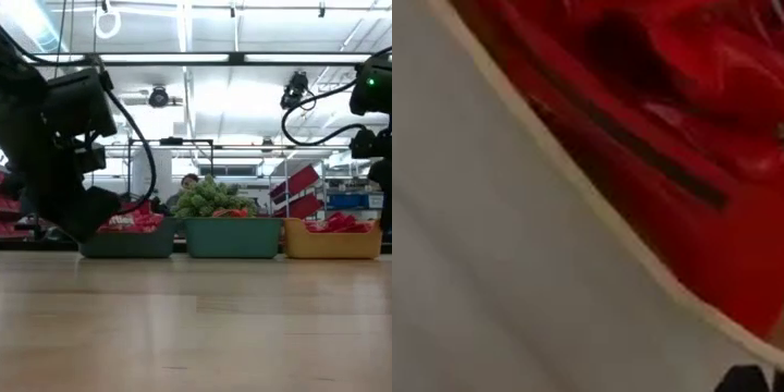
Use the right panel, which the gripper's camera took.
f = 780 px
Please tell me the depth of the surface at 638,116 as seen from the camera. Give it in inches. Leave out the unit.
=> 5.0
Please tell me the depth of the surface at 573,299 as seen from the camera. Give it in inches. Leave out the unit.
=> 6.0
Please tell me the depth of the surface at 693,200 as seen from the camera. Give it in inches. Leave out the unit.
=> 4.9
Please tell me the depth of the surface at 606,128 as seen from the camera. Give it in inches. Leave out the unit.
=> 5.0
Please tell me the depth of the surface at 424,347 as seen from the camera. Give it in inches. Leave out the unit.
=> 5.8
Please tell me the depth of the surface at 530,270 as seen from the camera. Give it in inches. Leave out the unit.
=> 6.0
